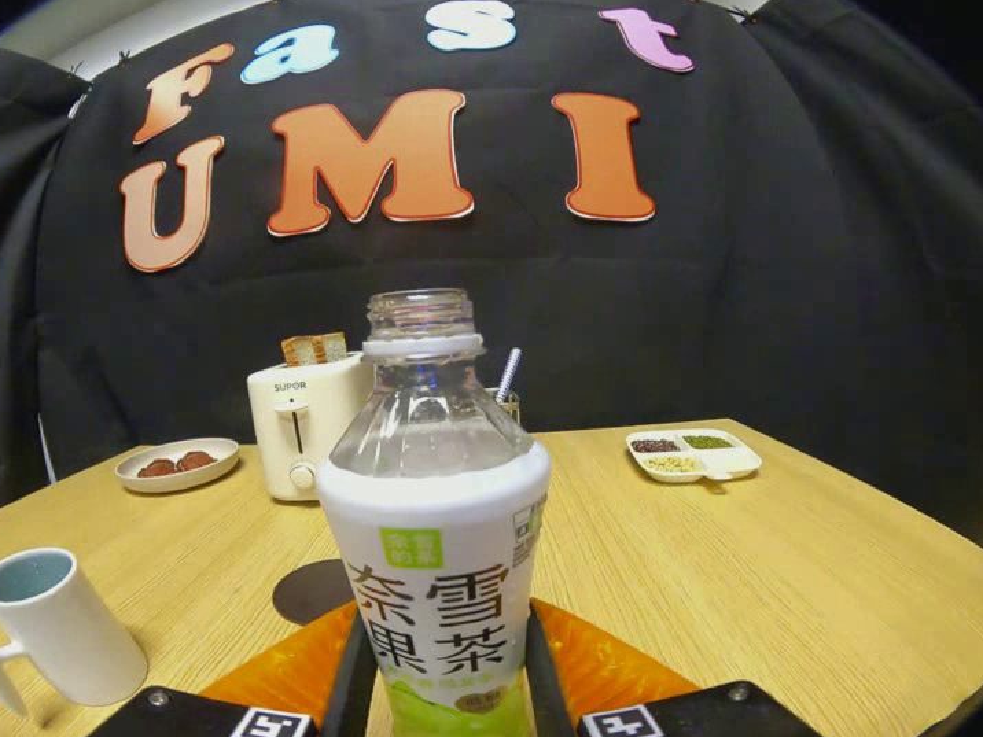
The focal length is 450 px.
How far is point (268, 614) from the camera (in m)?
0.243
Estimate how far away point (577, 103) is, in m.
0.506
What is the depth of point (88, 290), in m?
0.644
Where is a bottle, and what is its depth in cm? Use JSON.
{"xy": [435, 467], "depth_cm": 8.8}
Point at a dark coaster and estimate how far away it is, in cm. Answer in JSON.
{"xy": [313, 590], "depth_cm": 26.9}
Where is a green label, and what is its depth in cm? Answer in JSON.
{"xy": [412, 546], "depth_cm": 8.7}
